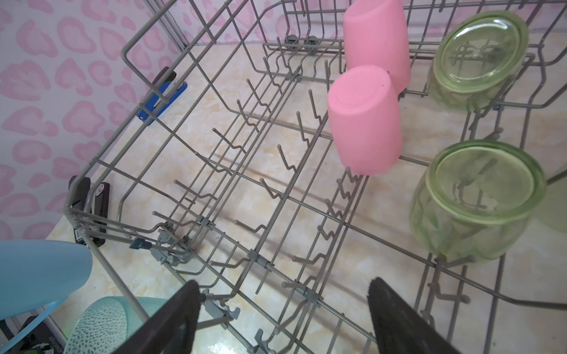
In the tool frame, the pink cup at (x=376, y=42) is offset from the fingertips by 0.111 m to the right, 0.116 m up and 0.203 m forward.
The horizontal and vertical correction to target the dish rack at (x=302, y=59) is 0.047 m to the right and 0.109 m up.
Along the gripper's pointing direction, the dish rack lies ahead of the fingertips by 0.405 m.
